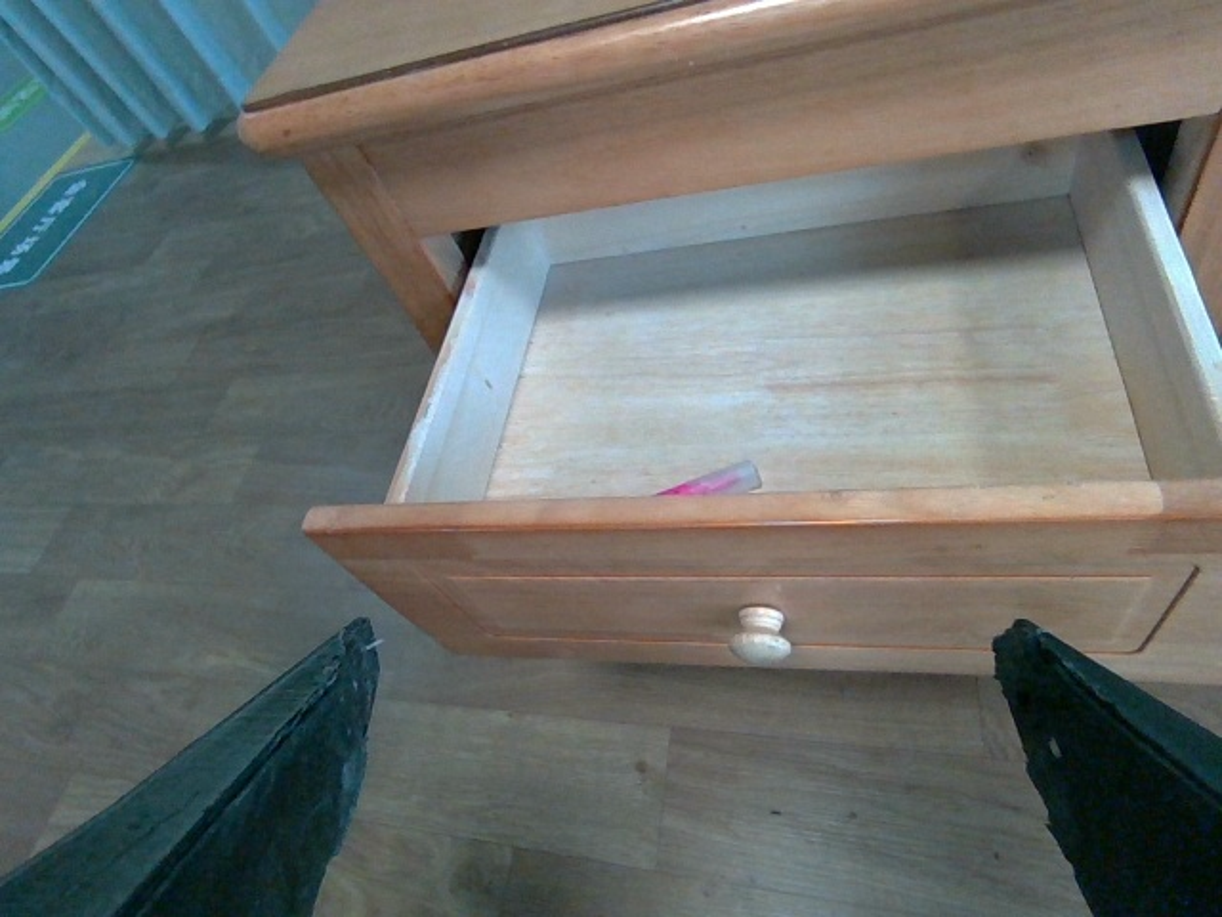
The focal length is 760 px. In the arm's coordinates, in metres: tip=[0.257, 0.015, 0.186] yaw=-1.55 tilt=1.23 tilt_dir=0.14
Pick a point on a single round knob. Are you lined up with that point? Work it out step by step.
Single round knob: pixel (760, 633)
Where the gripper would land, going straight down: below the picture
Offset right in the picture ≈ -0.008 m
Offset up in the picture ≈ 0.097 m
Picture right, in the arm's axes = (cos(yaw), sin(yaw)) = (cos(-1.55), sin(-1.55)) = (0.021, -1.000)
Picture up, in the arm's axes = (-sin(yaw), cos(yaw)) = (1.000, 0.021)
Move = offset right · picture right + offset up · picture up = -0.008 · (0.021, -1.000) + 0.097 · (1.000, 0.021) = (0.097, 0.010) m
New position = tip + move = (0.257, 0.015) + (0.097, 0.010) = (0.354, 0.025) m
Distance to move = √(0.097² + 0.010²) = 0.098 m
Lined up (within 0.02 m)? 0.098 ≥ 0.02, so no
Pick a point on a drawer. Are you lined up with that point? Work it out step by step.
Drawer: pixel (573, 602)
Where the gripper would land, going straight down: below the picture
Offset right in the picture ≈ -0.088 m
Offset up in the picture ≈ 0.124 m
Picture right, in the arm's axes = (cos(yaw), sin(yaw)) = (cos(-1.55), sin(-1.55)) = (0.021, -1.000)
Picture up, in the arm's axes = (-sin(yaw), cos(yaw)) = (1.000, 0.021)
Move = offset right · picture right + offset up · picture up = -0.088 · (0.021, -1.000) + 0.124 · (1.000, 0.021) = (0.122, 0.091) m
New position = tip + move = (0.257, 0.015) + (0.122, 0.091) = (0.379, 0.106) m
Distance to move = √(0.122² + 0.091²) = 0.152 m
Lined up (within 0.02 m)? 0.152 ≥ 0.02, so no
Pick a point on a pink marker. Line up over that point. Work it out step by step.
Pink marker: pixel (711, 480)
Where the gripper would land, going straight down: below the picture
Offset right in the picture ≈ -0.025 m
Offset up in the picture ≈ 0.197 m
Picture right, in the arm's axes = (cos(yaw), sin(yaw)) = (cos(-1.55), sin(-1.55)) = (0.021, -1.000)
Picture up, in the arm's axes = (-sin(yaw), cos(yaw)) = (1.000, 0.021)
Move = offset right · picture right + offset up · picture up = -0.025 · (0.021, -1.000) + 0.197 · (1.000, 0.021) = (0.196, 0.029) m
New position = tip + move = (0.257, 0.015) + (0.196, 0.029) = (0.453, 0.044) m
Distance to move = √(0.196² + 0.029²) = 0.198 m
Lined up before the move (within 0.02 m)? 0.198 ≥ 0.02, so no
